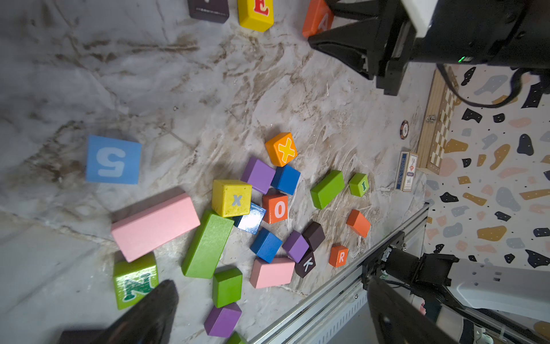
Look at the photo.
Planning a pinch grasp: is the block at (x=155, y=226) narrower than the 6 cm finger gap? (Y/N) Y
